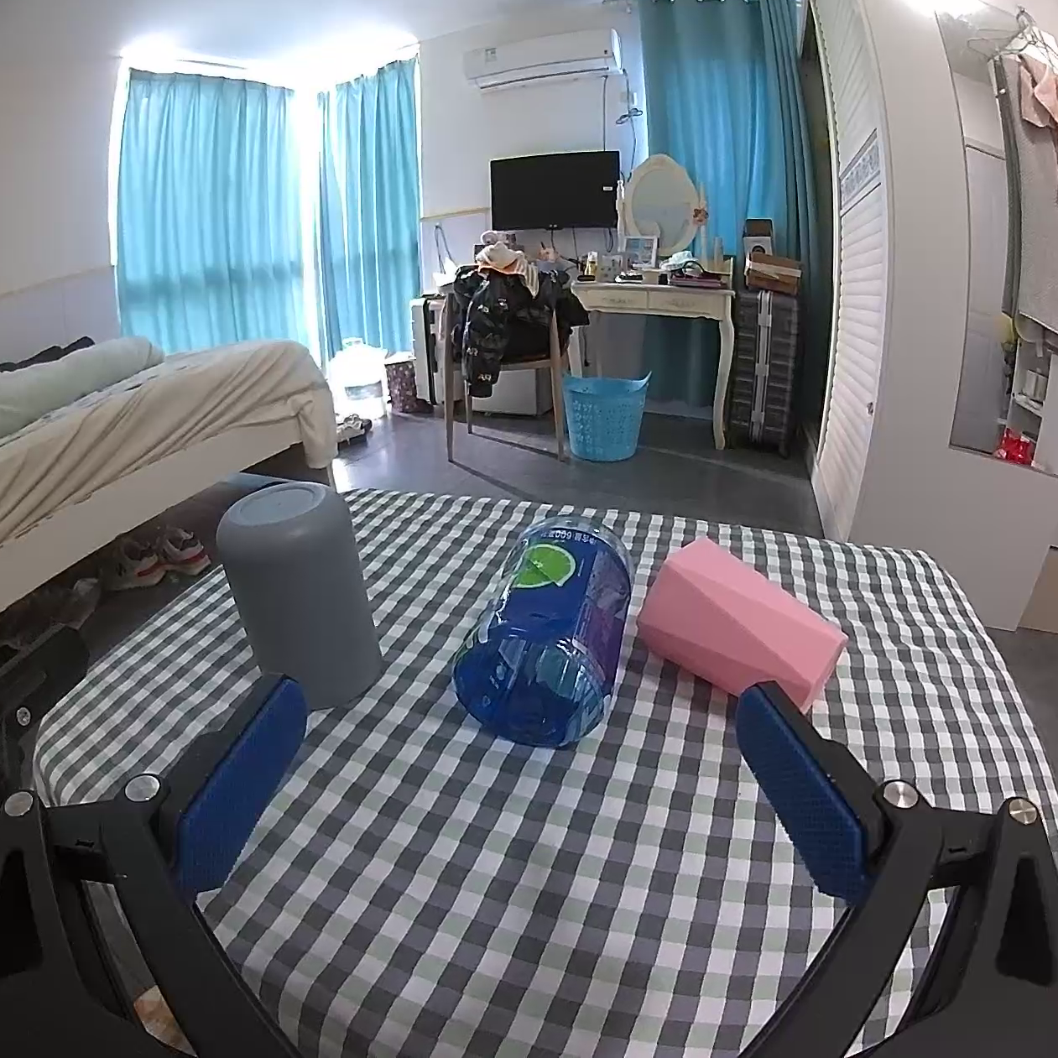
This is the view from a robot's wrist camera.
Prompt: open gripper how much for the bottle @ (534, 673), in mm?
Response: To fit around the bottle @ (534, 673), the fingers should spread 59 millimetres.

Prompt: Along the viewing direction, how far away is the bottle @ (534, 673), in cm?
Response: The bottle @ (534, 673) sits 20.0 centimetres from the camera.

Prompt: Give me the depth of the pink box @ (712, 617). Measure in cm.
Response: From the viewpoint of this photo, the pink box @ (712, 617) is 23.1 centimetres away.

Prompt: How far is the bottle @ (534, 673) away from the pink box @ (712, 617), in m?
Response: In the real scene, the bottle @ (534, 673) and the pink box @ (712, 617) are separated by 0.092 metres, point to point.

